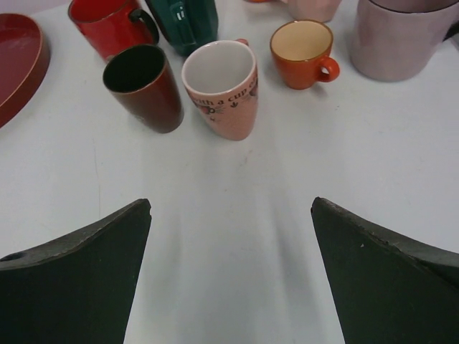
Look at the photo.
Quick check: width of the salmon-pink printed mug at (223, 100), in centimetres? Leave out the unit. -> 6.5
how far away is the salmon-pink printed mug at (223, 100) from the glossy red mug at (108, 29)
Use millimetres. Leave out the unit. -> 213
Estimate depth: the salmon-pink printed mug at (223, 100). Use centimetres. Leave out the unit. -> 24.7
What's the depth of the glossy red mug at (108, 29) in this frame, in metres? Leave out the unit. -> 0.348
